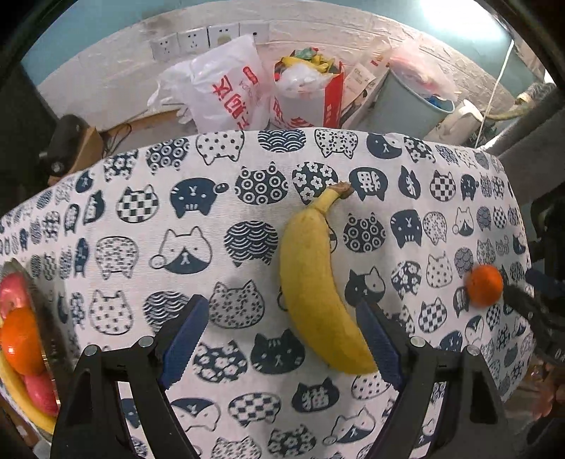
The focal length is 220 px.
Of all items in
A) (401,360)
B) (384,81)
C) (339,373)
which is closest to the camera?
(401,360)

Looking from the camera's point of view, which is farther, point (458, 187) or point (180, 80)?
point (180, 80)

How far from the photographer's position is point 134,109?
0.542m

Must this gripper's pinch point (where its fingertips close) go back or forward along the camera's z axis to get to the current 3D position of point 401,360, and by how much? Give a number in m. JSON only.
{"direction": "back", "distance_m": 0.070}

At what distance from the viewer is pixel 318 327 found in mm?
129

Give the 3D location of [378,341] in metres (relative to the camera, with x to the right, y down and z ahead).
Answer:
(0.041, 0.044, 0.078)

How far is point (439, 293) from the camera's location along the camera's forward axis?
17.4cm

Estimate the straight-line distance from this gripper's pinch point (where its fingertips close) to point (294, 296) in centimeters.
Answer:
1.1

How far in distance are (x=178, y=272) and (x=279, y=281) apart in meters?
0.078

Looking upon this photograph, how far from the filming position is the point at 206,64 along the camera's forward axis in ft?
1.261

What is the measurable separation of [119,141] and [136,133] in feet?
0.257

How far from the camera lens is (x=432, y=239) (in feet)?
0.604

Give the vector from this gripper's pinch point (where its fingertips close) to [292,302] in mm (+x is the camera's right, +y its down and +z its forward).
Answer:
(8, 8, 7)

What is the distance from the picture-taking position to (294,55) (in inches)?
16.66

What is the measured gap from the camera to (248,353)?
0.474 ft

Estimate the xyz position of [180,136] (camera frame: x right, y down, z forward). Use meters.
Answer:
(-0.339, -0.343, 0.619)

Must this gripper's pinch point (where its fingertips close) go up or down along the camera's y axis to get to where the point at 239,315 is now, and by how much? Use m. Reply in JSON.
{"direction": "down", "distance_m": 0.022}

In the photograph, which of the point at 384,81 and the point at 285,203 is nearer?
the point at 285,203

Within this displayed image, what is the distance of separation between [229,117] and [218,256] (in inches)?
18.37

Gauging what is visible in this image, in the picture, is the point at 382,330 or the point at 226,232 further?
the point at 226,232

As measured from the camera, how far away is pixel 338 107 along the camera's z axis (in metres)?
0.502

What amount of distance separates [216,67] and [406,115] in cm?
53.5

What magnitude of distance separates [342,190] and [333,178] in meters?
0.016

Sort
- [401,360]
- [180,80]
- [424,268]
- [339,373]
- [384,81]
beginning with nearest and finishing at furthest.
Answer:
[401,360] → [339,373] → [424,268] → [180,80] → [384,81]

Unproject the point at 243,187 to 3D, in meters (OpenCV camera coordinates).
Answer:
(-0.030, -0.041, 0.169)

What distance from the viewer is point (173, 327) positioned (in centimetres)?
8.0

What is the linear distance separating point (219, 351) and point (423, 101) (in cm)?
66.2
